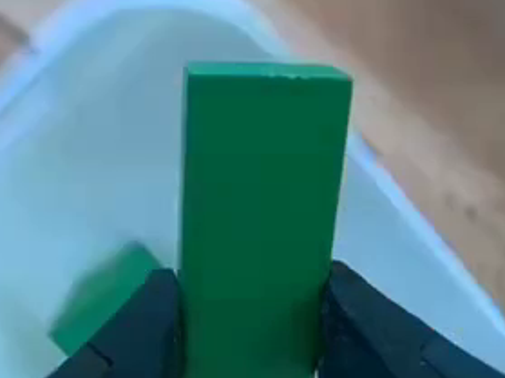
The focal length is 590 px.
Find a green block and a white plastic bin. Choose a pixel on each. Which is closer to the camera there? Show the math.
Green block: pixel (268, 109), depth ≈ 8.4 cm
White plastic bin: pixel (156, 20), depth ≈ 17.6 cm
Depths: 8.4 < 17.6
Closer: green block
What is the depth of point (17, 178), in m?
0.199
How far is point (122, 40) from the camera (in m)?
0.179
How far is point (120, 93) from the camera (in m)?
0.183
